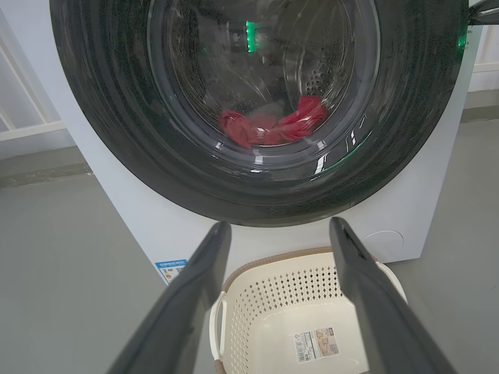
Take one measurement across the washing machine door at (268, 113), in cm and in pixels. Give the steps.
Real size ~ 42.5 cm
Edges: (83, 113), (442, 113)
Size in the image = 442 - 83 = 359 px
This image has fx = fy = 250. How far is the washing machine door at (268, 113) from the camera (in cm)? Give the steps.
Distance = focal length * real size / size in the image = 250 * 42.5 / 359 = 29.6 cm
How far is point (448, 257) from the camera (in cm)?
56.2
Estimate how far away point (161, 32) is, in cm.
28.9
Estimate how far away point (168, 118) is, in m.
0.34
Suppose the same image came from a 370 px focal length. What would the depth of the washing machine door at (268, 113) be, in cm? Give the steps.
Distance = focal length * real size / size in the image = 370 * 42.5 / 359 = 43.8 cm
